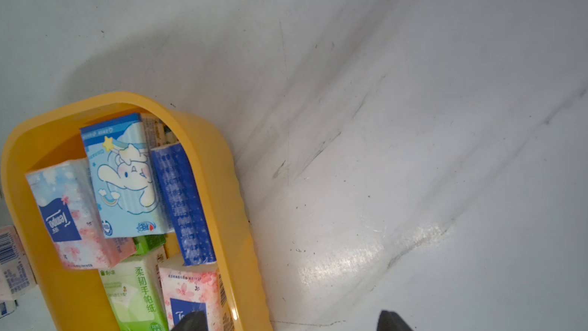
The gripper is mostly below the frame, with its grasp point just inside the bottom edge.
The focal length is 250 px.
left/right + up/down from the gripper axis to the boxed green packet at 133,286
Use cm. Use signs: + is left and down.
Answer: [13.7, 8.2]
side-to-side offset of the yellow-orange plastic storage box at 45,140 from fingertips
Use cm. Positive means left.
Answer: 17.1
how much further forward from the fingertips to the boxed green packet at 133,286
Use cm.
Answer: 9.2
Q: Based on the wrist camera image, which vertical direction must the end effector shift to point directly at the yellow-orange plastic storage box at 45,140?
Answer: up
